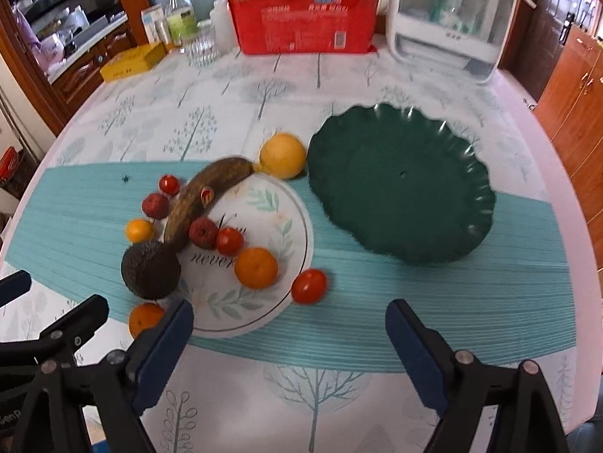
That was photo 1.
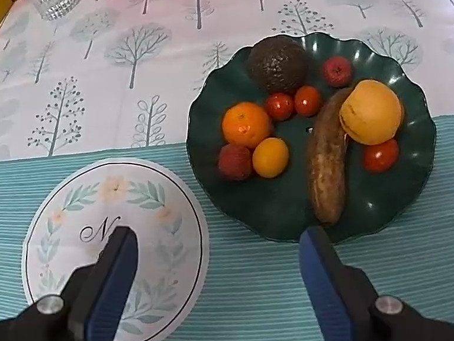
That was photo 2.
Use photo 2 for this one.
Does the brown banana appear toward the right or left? right
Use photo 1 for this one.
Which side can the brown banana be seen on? left
